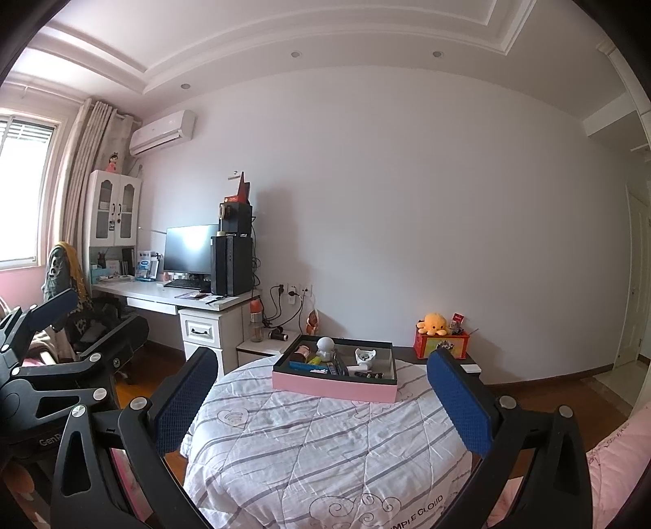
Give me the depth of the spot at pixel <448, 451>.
30.8 centimetres

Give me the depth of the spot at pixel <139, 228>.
201.1 centimetres

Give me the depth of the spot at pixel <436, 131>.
144.7 centimetres

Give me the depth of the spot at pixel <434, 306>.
155.4 centimetres

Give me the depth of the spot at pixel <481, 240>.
145.5 centimetres

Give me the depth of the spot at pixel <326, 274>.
167.3 centimetres

